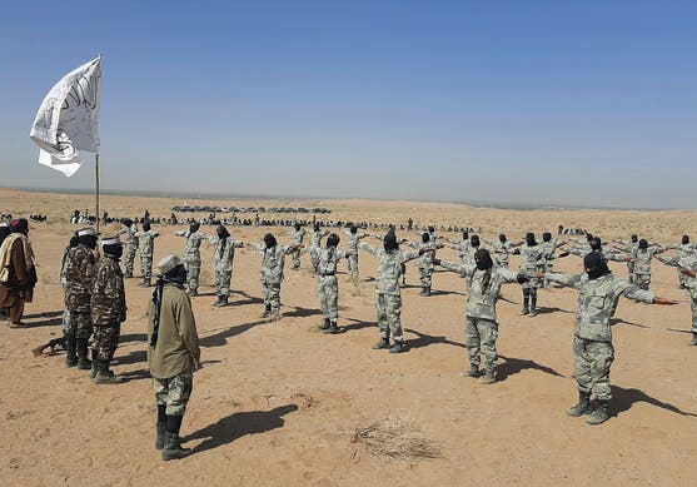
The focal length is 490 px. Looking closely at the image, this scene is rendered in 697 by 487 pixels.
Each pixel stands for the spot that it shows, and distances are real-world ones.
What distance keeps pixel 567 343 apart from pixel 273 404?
729cm

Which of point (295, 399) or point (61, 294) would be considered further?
point (61, 294)

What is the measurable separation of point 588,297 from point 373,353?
4569mm

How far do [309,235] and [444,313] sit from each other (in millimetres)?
20730

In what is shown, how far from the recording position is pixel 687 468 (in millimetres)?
5511

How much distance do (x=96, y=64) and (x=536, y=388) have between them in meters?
10.3

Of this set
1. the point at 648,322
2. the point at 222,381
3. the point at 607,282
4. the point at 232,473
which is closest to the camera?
the point at 232,473

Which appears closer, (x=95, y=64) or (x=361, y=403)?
(x=361, y=403)

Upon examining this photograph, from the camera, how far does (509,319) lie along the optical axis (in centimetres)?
1352

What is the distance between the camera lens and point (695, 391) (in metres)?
8.19

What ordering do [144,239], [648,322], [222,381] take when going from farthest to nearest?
[144,239] > [648,322] > [222,381]

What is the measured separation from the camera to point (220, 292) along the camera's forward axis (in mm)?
13941

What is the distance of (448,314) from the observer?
14170 mm

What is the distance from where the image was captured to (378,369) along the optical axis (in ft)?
29.4

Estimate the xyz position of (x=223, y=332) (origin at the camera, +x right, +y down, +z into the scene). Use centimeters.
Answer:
(-290, 207, 1143)

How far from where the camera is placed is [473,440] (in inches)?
246

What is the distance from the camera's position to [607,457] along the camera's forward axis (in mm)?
5761

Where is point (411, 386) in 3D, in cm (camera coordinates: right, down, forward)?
(104, 238, 816)

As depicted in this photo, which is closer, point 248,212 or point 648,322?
point 648,322

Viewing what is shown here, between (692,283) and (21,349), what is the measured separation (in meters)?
14.2

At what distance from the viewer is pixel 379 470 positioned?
216 inches

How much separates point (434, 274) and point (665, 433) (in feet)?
51.8

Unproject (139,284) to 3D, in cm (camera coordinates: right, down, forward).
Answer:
(-707, 141, 1673)
